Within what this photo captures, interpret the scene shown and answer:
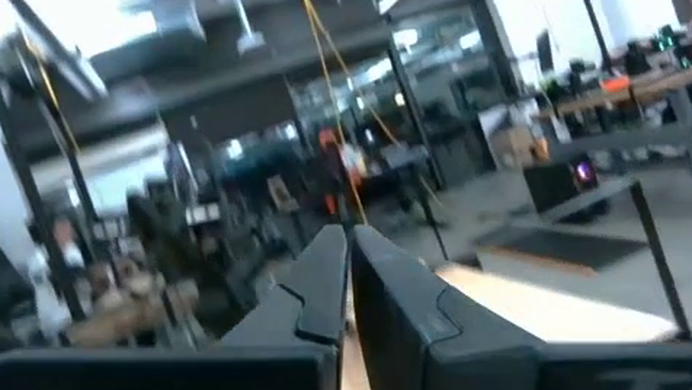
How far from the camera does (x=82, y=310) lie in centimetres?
174.4

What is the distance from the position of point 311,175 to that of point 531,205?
5.916ft

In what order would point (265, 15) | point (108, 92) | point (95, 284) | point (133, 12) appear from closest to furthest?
1. point (95, 284)
2. point (133, 12)
3. point (108, 92)
4. point (265, 15)

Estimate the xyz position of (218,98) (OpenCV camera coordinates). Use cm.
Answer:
(-113.3, -85.9, 413.2)

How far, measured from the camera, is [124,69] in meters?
3.919

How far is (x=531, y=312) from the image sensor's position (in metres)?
0.548

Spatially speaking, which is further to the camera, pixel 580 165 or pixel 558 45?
pixel 558 45

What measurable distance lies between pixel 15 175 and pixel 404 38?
3507mm

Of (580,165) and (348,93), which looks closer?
(580,165)

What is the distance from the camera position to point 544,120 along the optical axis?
12.301 feet

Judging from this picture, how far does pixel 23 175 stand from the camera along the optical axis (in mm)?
2355

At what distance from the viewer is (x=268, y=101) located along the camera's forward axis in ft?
13.931

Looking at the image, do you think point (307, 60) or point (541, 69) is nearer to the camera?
point (541, 69)

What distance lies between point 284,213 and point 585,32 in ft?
9.515

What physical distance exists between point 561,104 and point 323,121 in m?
1.958

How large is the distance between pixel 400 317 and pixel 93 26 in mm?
4006

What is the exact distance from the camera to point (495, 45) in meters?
4.811

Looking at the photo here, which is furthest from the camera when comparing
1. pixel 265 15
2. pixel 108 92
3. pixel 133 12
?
pixel 265 15

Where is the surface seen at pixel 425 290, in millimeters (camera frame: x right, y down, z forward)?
(12, 15, 75)

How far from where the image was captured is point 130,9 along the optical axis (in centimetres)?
332.6

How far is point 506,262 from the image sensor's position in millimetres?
3134

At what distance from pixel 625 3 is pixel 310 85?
8.528 feet

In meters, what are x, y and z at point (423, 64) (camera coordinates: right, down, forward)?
(0.747, -1.267, 4.639)
